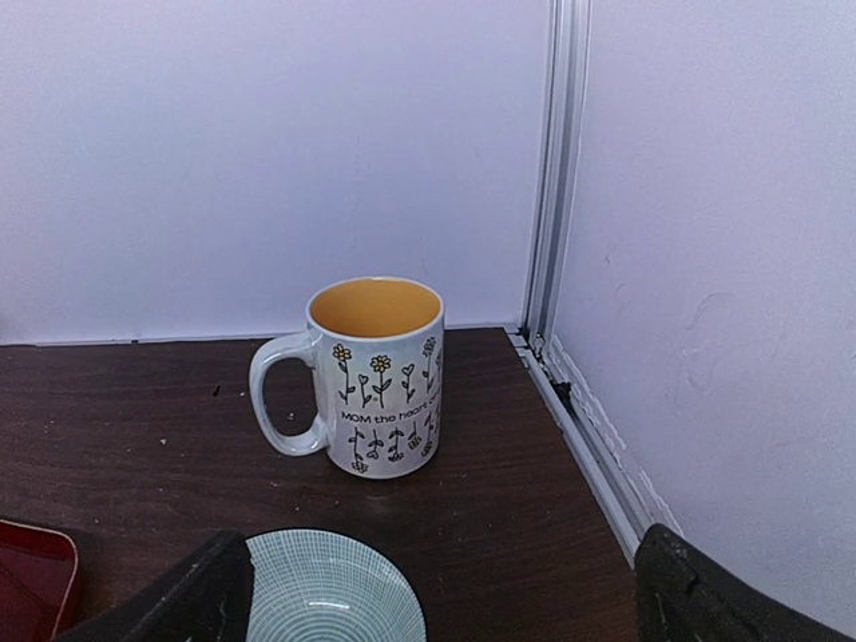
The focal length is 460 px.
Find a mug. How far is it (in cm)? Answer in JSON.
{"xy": [369, 344], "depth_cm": 24.5}
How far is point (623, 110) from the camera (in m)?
0.34
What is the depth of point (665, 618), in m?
0.07
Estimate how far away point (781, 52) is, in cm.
16.8
